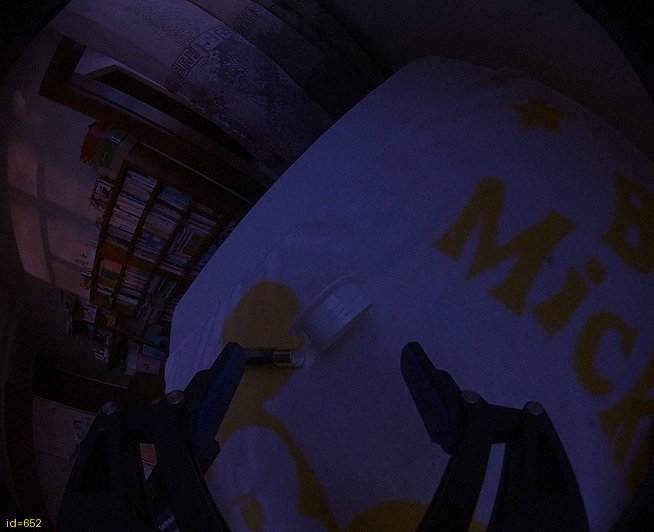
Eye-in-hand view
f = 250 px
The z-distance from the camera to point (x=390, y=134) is 23.3 centimetres.
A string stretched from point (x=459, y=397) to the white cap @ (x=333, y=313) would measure 9.3 centimetres.
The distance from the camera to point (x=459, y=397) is 6.9 centimetres.
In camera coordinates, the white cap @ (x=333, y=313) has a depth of 15.0 centimetres.
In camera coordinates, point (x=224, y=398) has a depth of 8.4 centimetres.
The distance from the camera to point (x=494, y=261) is 12.8 centimetres.
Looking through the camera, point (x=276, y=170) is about 71.6 centimetres away.
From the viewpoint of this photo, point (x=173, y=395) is 7.0 centimetres away.
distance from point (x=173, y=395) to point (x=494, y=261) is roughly 17.7 centimetres
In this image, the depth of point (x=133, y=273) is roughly 163.1 centimetres.
